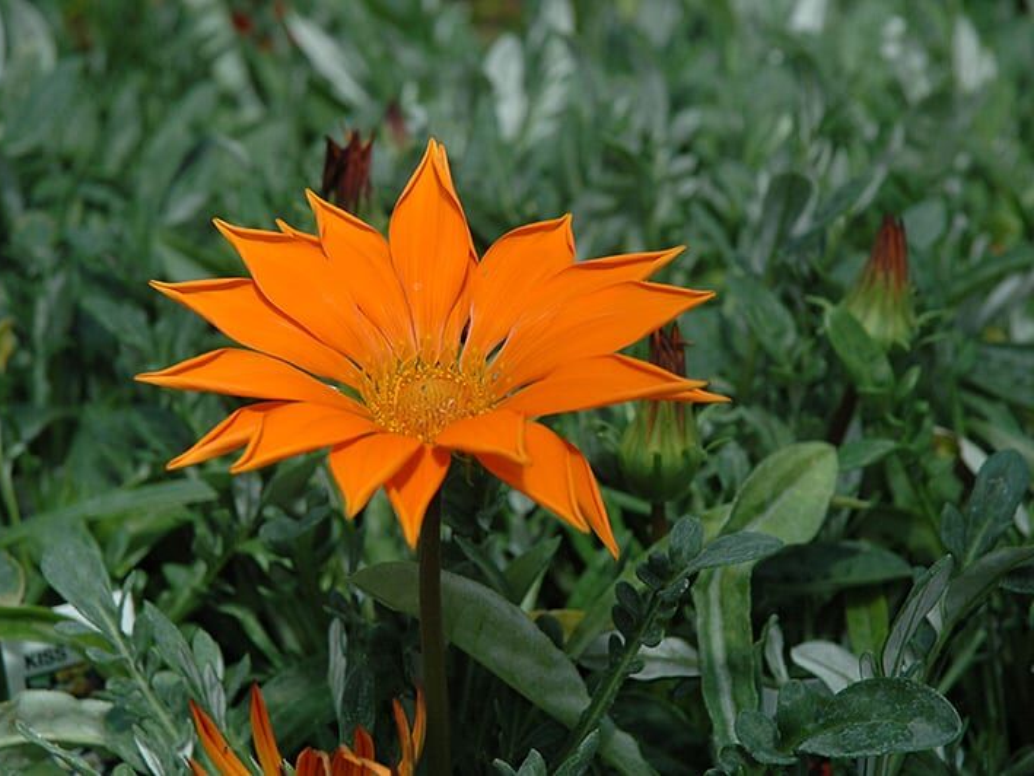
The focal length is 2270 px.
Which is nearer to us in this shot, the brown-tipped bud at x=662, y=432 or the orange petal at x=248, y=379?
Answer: The orange petal.
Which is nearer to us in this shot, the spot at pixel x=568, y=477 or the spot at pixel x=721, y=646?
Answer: The spot at pixel x=568, y=477.
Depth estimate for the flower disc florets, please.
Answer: 33.3 centimetres.
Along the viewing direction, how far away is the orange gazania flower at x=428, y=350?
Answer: 34.1 centimetres.
